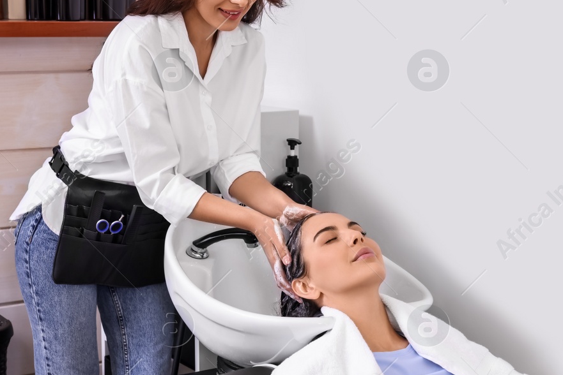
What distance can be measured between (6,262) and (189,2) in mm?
995

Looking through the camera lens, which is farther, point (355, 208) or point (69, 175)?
point (355, 208)

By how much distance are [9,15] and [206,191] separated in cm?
81

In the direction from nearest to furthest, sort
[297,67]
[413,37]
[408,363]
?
[408,363] → [413,37] → [297,67]

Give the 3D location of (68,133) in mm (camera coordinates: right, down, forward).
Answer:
(-477, -121, 1926)

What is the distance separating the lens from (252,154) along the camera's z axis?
2.00 m

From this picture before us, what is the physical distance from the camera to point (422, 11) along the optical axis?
6.25 feet

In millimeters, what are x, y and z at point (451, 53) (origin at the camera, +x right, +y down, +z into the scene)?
(367, -290, 1834)

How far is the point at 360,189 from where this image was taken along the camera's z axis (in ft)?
7.10

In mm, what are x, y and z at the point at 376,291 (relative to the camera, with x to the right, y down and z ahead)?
(187, 205, 1667)

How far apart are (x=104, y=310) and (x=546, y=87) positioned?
44.0 inches

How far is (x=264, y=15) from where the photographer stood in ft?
8.26

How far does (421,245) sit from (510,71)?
49 cm

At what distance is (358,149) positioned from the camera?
2152 mm

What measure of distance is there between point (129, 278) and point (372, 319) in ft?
1.86

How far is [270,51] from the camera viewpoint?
2521mm

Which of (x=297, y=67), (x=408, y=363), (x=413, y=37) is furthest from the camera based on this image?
(x=297, y=67)

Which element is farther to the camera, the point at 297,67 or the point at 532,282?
the point at 297,67

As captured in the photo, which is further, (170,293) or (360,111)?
(360,111)

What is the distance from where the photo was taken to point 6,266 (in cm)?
236

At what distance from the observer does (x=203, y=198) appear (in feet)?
5.79

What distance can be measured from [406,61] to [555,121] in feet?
1.49

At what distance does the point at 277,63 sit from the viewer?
2482 millimetres
